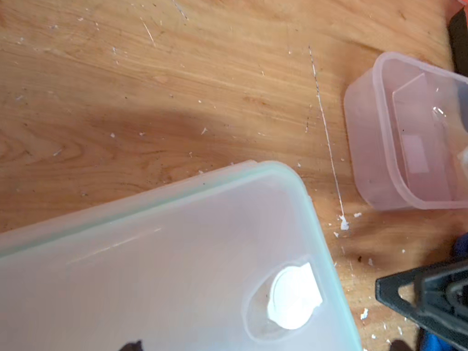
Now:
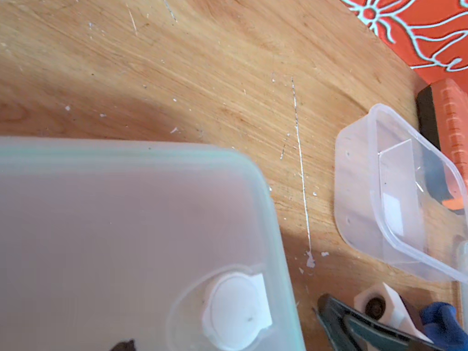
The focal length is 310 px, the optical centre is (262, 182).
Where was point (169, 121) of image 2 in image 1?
[198, 123]
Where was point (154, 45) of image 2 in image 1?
[172, 51]
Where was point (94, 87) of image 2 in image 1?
[129, 109]
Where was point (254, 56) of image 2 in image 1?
[267, 32]
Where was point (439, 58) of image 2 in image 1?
out of view
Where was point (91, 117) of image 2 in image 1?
[132, 137]
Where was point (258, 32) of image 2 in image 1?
[268, 3]
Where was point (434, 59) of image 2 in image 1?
out of view
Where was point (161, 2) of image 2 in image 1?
[171, 3]
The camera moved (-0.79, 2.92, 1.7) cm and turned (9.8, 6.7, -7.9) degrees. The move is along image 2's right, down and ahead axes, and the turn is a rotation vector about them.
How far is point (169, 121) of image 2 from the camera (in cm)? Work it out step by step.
In image 1: (198, 123)
Lens distortion: small
Corrected for the turn = (198, 123) rotated by (-9.8, -6.7, 7.9) degrees = (166, 165)
Disparity in y = 165 - 121 = 44 px
Pixels from centre = 165 - 182 = -17 px
Depth = (focal length * move down - pixels from centre * move ahead) / disparity = (310 * 2.92 - (-17) * 1.7) / 44 = (905.2 - (-28.9)) / 44 = 934.1 / 44 = 21.2 cm
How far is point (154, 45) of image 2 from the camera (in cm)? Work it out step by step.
In image 1: (172, 51)
Lens distortion: small, but non-square pixels can throw off triangulation
Depth: about 22.3 cm
